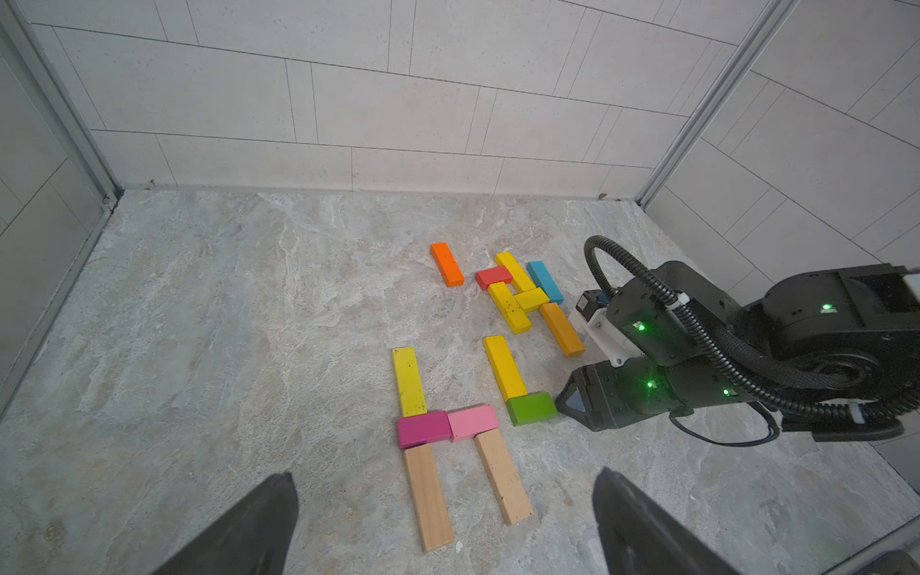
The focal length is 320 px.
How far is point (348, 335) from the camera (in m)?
0.422
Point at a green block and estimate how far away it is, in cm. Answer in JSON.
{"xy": [532, 408], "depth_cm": 40.5}
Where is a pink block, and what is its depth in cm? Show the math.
Position in the image: (474, 420)
Edge pixels: (450, 427), (496, 416)
Size in the image = sqrt((496 - 450)^2 + (427 - 416)^2) = 47 px
True size: about 5.7 cm
Distance from the camera = focal length * true size / size in the image = 320 * 5.7 / 47 = 38.8 cm
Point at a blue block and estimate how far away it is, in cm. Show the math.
Position in the image: (538, 270)
Edge pixels: (531, 261), (557, 303)
Size in the image = sqrt((557 - 531)^2 + (303 - 261)^2) = 49 px
True size: about 8.8 cm
Distance from the camera = focal length * true size / size in the image = 320 * 8.8 / 49 = 57.5 cm
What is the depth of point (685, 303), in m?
0.235
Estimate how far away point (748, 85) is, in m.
0.652
